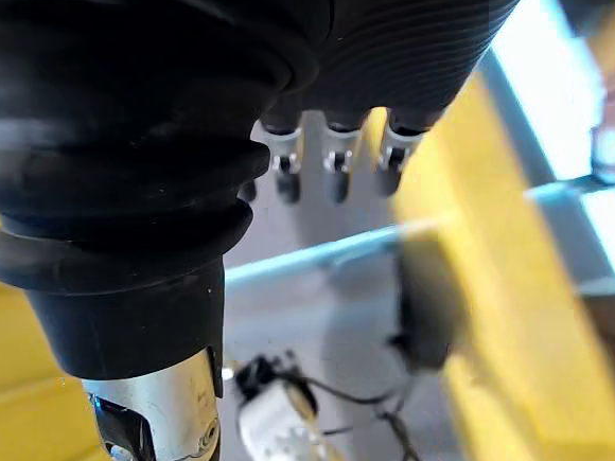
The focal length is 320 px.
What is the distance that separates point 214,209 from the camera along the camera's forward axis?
0.078 meters

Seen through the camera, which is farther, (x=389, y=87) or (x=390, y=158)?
(x=390, y=158)

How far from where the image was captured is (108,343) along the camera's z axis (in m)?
0.079

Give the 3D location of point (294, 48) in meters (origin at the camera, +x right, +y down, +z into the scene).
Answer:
(-0.003, -0.036, 0.063)

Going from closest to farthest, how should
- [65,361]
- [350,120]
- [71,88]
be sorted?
1. [71,88]
2. [65,361]
3. [350,120]

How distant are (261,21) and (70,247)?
0.187 ft

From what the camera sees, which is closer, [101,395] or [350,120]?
[101,395]

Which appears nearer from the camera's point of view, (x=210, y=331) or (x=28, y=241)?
(x=28, y=241)

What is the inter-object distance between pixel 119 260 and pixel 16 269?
0.071 feet

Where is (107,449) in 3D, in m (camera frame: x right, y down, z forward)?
(-0.067, 0.074, 0.102)

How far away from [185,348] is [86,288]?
0.117ft

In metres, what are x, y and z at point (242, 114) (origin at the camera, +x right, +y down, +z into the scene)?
(-0.014, -0.025, 0.069)

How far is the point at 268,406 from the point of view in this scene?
333mm

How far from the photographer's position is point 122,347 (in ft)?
0.264

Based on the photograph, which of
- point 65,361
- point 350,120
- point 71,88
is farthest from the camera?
point 350,120

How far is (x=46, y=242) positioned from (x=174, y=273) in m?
0.026

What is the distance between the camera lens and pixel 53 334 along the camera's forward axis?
0.260 ft

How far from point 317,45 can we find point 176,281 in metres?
0.063

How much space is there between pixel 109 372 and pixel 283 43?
0.092m

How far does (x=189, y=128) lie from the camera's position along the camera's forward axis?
0.199 feet

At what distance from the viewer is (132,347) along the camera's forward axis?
8.2cm

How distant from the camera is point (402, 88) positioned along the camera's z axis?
9.0 centimetres

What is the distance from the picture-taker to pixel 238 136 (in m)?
0.073
